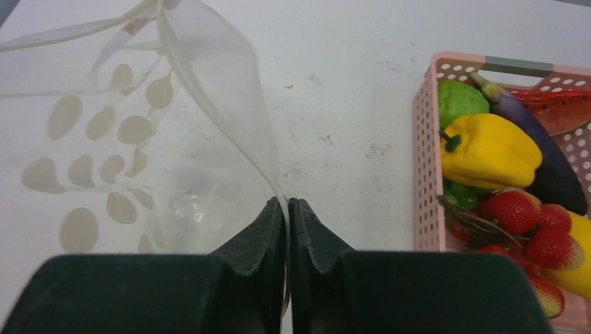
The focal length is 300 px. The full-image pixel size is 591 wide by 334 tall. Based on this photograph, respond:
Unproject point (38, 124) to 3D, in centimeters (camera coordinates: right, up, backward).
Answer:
(-34.0, 5.7, -39.8)

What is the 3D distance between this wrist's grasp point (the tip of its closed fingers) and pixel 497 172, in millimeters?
236

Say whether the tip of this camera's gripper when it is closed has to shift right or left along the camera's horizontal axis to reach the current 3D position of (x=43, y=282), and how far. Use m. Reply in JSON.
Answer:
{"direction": "left", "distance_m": 0.023}

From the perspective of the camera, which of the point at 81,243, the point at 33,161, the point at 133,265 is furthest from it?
the point at 33,161

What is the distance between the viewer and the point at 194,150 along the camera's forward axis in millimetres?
385

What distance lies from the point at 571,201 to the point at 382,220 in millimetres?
202

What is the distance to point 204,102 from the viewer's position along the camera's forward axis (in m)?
0.406

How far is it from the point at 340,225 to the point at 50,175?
1.197 feet

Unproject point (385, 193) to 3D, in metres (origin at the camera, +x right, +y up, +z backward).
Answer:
(0.114, -0.033, -0.377)

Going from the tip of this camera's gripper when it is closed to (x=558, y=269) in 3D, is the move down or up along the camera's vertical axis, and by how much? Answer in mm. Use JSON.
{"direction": "down", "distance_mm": 70}

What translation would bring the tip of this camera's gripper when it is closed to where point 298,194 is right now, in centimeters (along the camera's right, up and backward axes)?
(1.0, -1.6, -22.4)

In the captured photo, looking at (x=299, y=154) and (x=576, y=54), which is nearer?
(x=299, y=154)

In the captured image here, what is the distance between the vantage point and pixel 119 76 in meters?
0.427

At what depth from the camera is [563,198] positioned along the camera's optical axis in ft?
1.074

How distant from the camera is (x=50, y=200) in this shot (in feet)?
1.187

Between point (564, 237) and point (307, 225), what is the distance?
272 millimetres

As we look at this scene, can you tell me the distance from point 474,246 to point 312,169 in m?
0.200

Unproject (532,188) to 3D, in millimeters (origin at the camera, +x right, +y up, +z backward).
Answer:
(273, -25, -340)

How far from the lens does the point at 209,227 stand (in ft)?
1.157

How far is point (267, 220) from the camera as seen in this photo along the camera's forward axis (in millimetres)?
110

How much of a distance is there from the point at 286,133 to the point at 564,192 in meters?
0.323

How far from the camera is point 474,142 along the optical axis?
28.8 centimetres

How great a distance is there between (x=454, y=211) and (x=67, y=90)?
1.669 feet

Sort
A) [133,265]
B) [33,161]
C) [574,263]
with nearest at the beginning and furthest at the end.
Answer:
[133,265], [574,263], [33,161]

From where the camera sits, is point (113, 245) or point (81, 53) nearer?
point (113, 245)

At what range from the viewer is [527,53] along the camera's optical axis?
464 mm

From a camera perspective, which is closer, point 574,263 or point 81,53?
point 574,263
